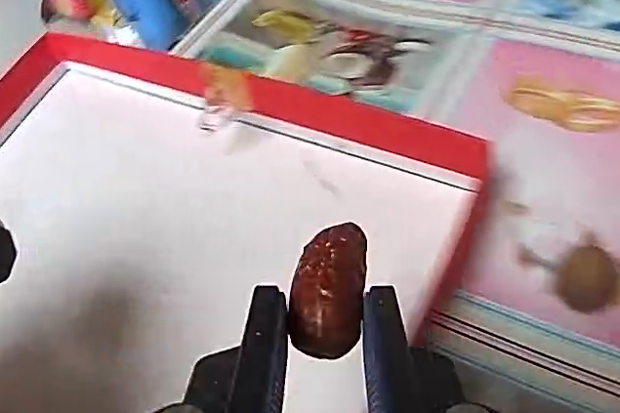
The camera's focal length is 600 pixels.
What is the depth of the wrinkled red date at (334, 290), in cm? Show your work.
Actual size ≈ 1.5 cm
Opposite edges: (291, 286), (363, 293)
Size in the image = √((363 − 291)² + (293 − 286)²) = 72 px
Distance = focal length × actual size ÷ size in the image = 600 × 1.5 ÷ 72 = 12.5 cm
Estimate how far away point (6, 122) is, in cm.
31.0
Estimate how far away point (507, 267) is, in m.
0.201
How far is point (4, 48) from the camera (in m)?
2.208
